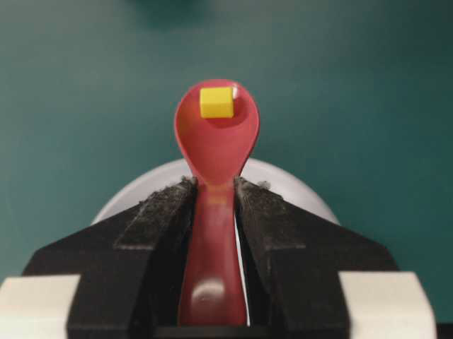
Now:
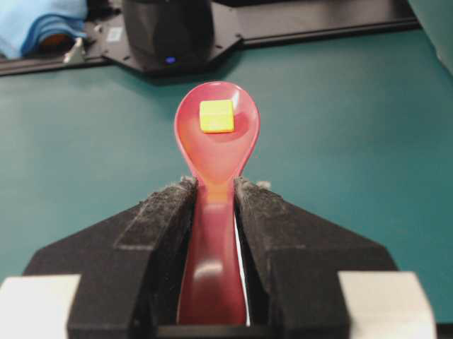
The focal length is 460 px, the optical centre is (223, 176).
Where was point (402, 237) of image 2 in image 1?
[436, 185]
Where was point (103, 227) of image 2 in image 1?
on the gripper
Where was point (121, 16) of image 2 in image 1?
out of view
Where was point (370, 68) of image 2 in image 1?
out of view
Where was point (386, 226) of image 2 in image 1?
[417, 170]
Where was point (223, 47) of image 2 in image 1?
out of view
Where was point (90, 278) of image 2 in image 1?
on the gripper
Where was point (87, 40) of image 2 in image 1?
out of view
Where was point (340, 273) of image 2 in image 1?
on the gripper
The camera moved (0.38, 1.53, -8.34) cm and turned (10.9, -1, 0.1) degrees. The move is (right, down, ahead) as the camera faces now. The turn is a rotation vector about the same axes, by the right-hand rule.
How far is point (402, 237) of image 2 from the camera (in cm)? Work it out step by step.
In image 1: (436, 185)
Lens distortion: small
Corrected for the turn = (436, 185) rotated by (-10.9, 1, -0.1) degrees = (451, 274)
Parallax in x = 451 − 402 = 49 px
Pixels from centre = 451 − 223 = 228 px
Depth = (focal length × move right − pixels from centre × move ahead) / parallax = (460 × 0.38 − 228 × (-8.34)) / 49 = (174.8 − (-1901.52)) / 49 = 2076.32 / 49 = 42.4 cm
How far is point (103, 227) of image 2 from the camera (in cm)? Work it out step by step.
In image 1: it moves with the camera, so can't triangulate
Depth ≈ 10.3 cm
